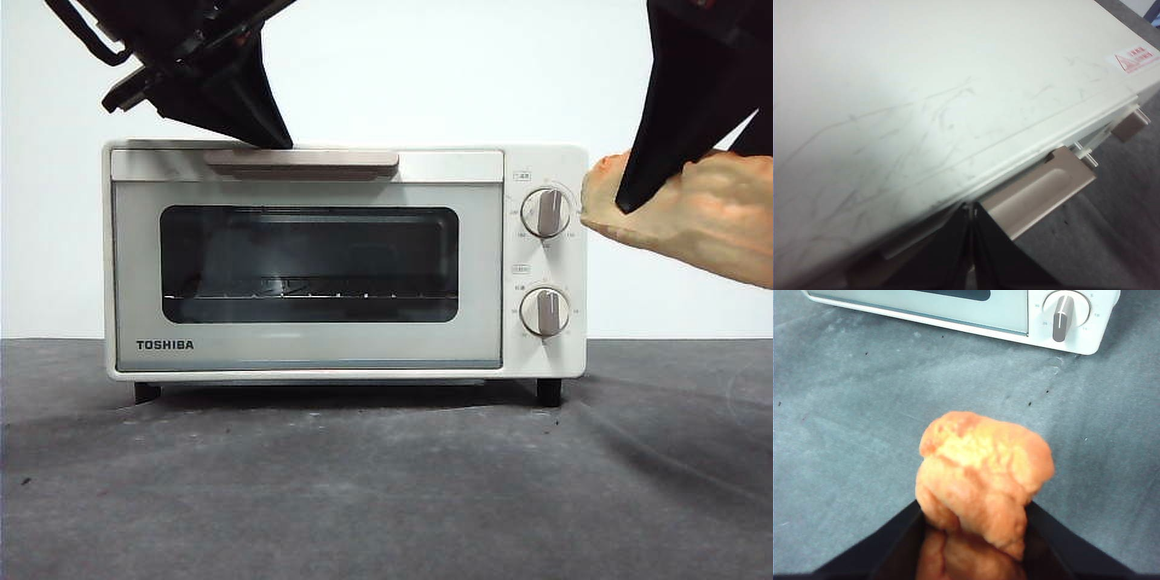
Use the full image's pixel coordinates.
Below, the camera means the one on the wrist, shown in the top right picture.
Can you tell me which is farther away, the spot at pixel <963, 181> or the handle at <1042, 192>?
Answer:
I'd go with the handle at <1042, 192>.
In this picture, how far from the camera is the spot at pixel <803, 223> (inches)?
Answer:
Depth: 3.9 inches.
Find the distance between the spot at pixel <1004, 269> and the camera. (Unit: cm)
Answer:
The depth is 7.1 centimetres.
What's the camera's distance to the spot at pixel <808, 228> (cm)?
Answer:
Maybe 9.8 centimetres.
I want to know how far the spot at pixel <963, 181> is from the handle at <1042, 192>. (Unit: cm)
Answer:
My estimate is 4.6 centimetres.
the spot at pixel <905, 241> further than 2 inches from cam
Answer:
yes
